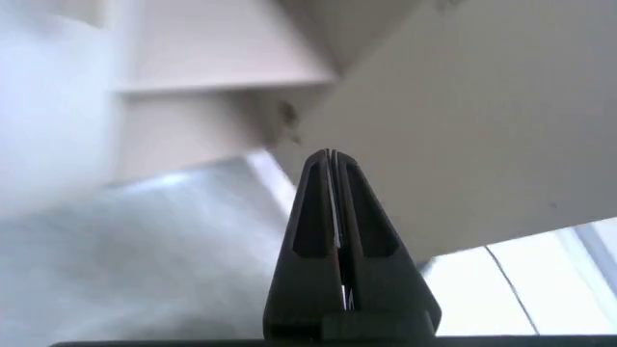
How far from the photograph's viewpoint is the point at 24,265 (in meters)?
0.527

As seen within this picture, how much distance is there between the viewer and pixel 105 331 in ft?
1.840

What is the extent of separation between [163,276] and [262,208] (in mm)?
287

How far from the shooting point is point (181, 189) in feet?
2.411

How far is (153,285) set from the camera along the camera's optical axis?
2.067 feet

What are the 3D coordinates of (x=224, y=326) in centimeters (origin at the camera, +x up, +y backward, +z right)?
(-32.2, -67.0, -18.2)

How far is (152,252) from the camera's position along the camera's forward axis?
65.2 centimetres

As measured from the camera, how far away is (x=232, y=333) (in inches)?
26.56

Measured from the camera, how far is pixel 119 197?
2.134ft

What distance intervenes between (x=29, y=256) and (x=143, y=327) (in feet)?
0.763

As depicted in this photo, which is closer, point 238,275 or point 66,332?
point 66,332

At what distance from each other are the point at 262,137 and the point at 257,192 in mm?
151

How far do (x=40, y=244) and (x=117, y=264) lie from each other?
12.9cm

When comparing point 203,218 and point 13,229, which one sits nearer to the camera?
point 13,229

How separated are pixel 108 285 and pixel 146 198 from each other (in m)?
0.188

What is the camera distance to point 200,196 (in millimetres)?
752

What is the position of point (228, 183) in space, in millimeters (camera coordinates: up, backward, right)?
(-16, -805, -207)

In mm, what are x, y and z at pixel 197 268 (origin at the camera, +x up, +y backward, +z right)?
(-201, -686, -245)

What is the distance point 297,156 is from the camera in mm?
785

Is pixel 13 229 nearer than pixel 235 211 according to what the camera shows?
Yes

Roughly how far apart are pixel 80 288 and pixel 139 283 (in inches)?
3.81
